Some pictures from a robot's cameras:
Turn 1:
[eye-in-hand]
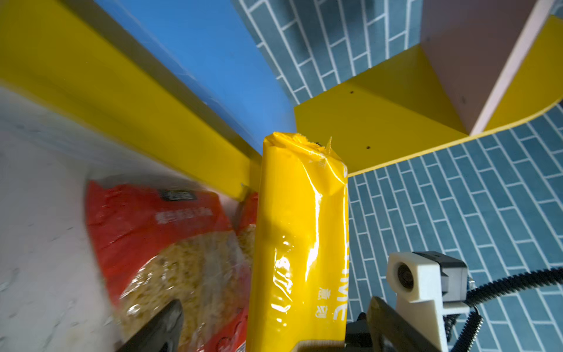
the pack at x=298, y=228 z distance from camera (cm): 11.6
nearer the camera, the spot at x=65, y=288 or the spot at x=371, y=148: spot at x=65, y=288
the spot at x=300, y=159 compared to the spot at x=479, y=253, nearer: spot at x=300, y=159
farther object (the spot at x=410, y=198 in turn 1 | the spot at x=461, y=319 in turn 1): spot at x=410, y=198 in turn 1
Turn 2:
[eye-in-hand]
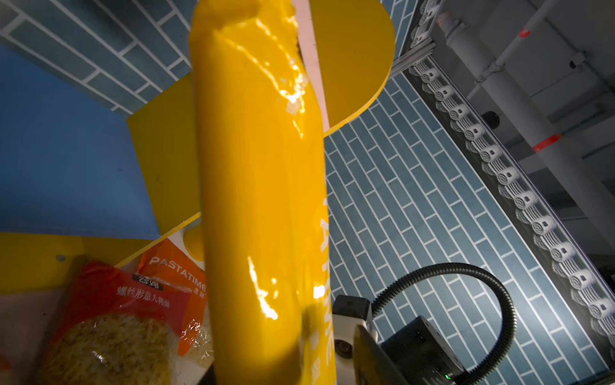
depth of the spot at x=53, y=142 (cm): 22.8
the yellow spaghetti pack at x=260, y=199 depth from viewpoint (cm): 5.6
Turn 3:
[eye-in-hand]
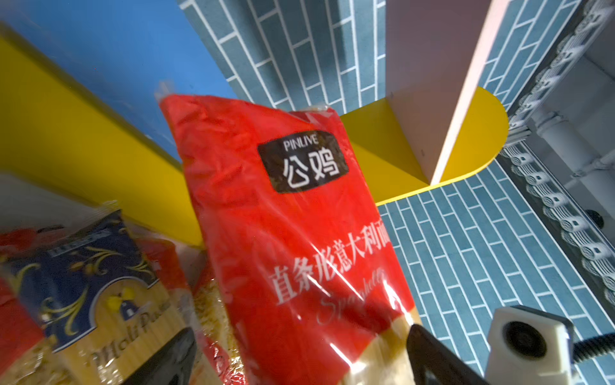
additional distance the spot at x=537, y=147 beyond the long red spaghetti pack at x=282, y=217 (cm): 66.6
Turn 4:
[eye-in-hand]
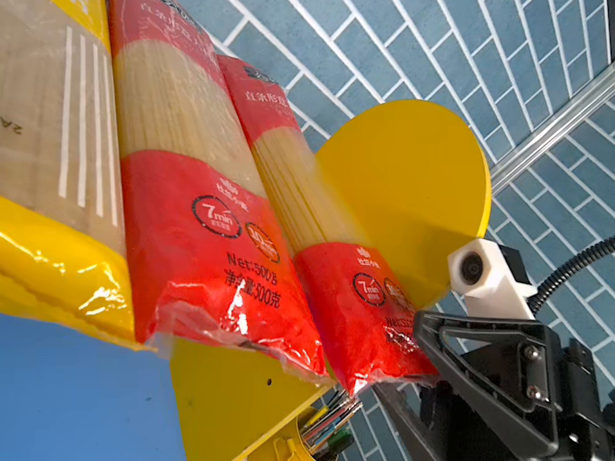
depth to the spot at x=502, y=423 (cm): 17.7
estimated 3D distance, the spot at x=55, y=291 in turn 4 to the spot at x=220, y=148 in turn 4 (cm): 11.0
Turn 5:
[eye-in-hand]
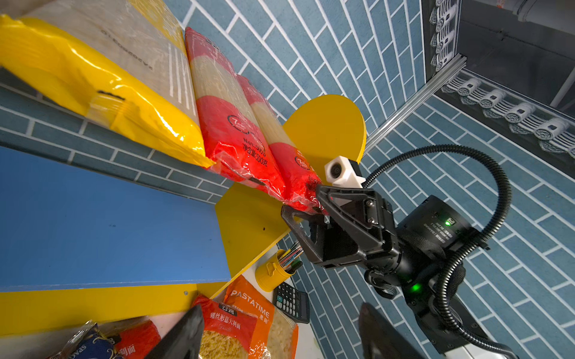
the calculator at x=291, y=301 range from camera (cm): 73.3
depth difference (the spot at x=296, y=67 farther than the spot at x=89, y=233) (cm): 18.1
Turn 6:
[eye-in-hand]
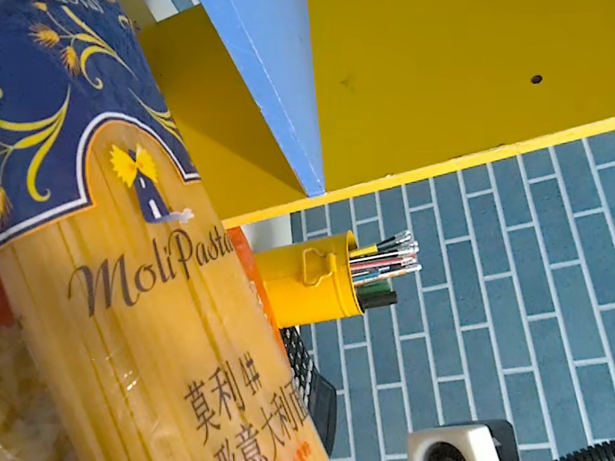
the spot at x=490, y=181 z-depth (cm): 89.4
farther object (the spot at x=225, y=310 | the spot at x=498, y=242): spot at x=498, y=242
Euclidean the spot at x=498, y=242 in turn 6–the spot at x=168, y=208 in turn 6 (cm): 75.9
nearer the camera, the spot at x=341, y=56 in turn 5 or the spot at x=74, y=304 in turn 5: spot at x=74, y=304 in turn 5
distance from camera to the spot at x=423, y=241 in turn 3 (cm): 76.4
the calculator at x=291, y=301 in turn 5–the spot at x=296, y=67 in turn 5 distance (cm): 69.2
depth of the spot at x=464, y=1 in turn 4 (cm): 53.2
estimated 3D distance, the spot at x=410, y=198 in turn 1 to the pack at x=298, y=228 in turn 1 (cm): 79.0
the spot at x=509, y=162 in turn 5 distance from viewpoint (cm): 57.1
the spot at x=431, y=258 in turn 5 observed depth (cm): 23.0
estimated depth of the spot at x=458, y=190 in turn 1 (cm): 66.9
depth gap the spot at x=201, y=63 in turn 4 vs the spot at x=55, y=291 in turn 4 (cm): 15.7
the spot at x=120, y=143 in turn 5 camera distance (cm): 45.3
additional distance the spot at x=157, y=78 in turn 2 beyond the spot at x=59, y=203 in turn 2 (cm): 22.5
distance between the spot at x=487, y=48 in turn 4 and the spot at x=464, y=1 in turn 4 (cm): 9.6
